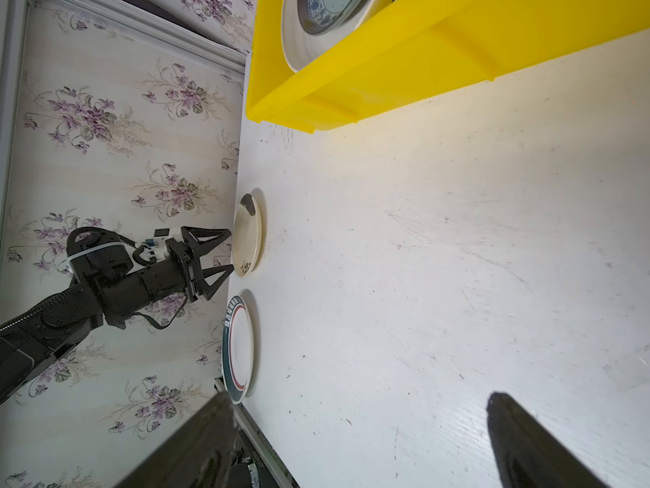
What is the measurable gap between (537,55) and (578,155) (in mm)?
59

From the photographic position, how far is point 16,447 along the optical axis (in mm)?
609

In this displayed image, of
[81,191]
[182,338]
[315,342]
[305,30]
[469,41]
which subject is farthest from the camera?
[182,338]

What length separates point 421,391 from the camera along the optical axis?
0.761ft

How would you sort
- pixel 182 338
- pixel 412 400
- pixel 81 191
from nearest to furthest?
pixel 412 400
pixel 81 191
pixel 182 338

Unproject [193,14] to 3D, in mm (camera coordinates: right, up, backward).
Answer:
(-288, 479, -692)

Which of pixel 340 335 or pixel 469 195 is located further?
pixel 340 335

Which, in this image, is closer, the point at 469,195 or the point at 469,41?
the point at 469,41

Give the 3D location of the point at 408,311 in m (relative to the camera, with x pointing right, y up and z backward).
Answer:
(0.072, -0.054, -0.248)

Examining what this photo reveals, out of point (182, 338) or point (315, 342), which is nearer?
point (315, 342)

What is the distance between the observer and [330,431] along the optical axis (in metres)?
0.337

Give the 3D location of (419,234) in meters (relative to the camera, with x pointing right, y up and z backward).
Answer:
(0.080, 0.008, -0.242)

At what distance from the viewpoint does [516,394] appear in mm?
170

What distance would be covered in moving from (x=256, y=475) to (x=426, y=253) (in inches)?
17.28

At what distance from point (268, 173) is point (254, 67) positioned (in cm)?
22.5

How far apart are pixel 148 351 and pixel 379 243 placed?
0.644 metres

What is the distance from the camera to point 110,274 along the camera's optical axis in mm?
500

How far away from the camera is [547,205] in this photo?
16.1 centimetres

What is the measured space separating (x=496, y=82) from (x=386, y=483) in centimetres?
31.1

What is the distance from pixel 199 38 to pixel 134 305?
57.0 cm

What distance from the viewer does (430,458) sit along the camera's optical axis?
22.0 cm

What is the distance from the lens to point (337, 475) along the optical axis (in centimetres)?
32.0

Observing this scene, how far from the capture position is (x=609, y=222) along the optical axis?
0.136 metres
